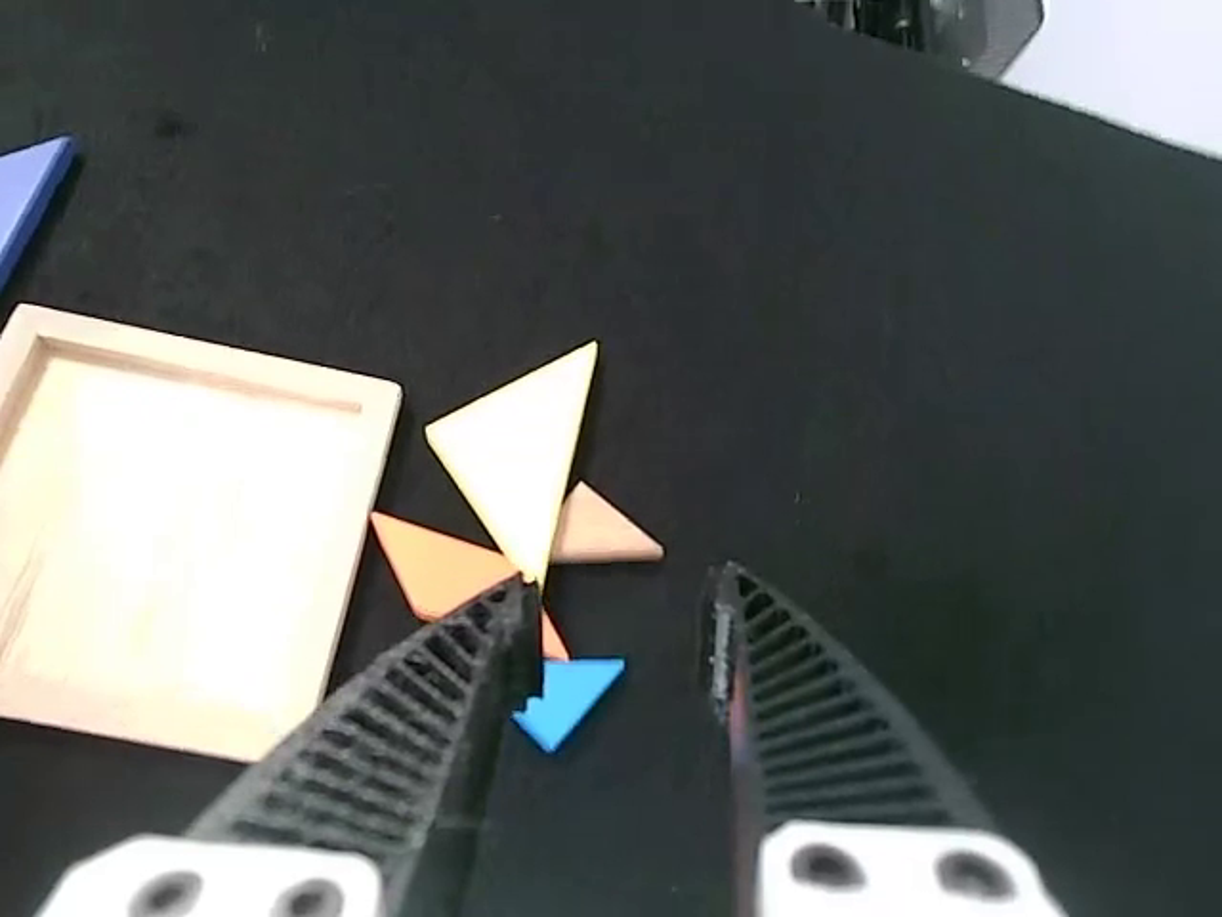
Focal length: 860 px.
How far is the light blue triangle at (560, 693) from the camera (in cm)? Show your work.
True size ≈ 2.9 cm
Edges: (527, 733), (592, 657)
Apparent size = sqrt((592 - 527)^2 + (733 - 657)^2) = 100 px
Depth = focal length * true size / apparent size = 860 * 2.9 / 100 = 24.9 cm
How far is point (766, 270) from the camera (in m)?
0.325
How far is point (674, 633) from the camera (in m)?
0.271
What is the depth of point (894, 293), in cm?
33.2
